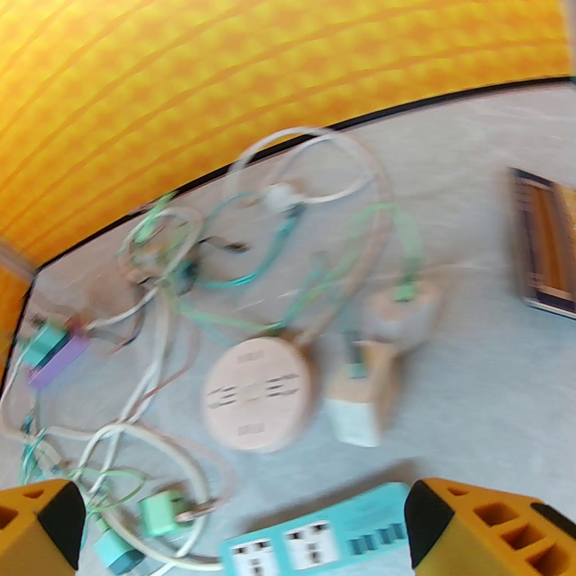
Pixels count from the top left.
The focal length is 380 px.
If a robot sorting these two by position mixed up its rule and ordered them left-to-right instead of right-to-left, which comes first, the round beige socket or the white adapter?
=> The round beige socket
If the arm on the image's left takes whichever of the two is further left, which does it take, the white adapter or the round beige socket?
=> The round beige socket
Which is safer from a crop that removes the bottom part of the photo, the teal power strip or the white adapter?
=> The white adapter
